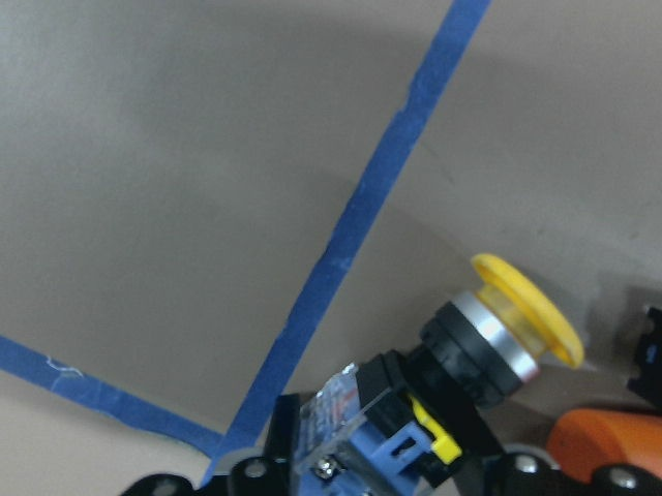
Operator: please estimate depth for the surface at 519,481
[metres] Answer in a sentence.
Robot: From the lens, the surface at 519,481 is about 0.104 m away.
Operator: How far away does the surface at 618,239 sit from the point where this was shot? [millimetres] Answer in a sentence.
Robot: Relative to the camera, the surface at 618,239 sits at a depth of 156 mm.
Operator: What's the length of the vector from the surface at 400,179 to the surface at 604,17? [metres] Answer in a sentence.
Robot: The distance of the surface at 400,179 from the surface at 604,17 is about 0.080 m.
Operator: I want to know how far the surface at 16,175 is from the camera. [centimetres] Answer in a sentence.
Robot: In camera coordinates, the surface at 16,175 has a depth of 14.0 cm.
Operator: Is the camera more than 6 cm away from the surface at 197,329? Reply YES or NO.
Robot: YES
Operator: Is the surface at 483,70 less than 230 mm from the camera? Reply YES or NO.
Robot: YES
